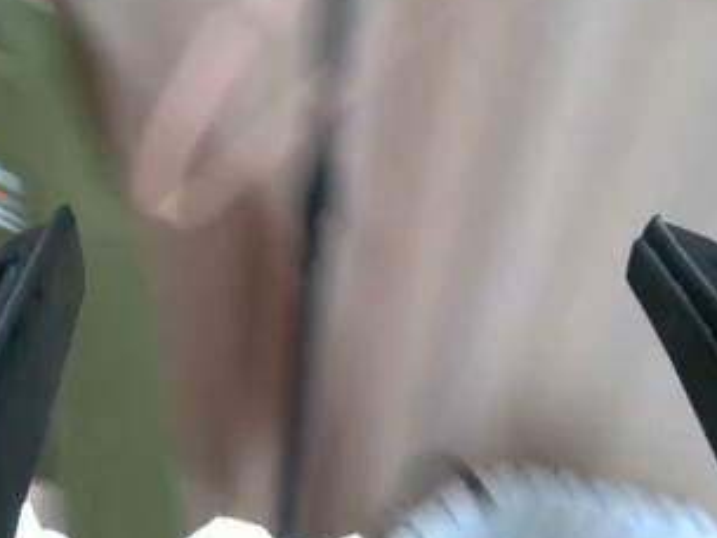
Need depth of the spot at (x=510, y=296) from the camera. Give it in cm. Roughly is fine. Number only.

81

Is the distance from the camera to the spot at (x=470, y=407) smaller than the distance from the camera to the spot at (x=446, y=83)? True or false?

false

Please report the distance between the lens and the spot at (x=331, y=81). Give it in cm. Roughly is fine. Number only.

68

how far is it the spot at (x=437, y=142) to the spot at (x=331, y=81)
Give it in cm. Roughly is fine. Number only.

11

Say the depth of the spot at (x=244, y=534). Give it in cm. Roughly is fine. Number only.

116

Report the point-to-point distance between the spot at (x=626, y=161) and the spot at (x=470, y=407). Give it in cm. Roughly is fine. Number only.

36

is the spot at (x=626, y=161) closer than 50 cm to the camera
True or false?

false

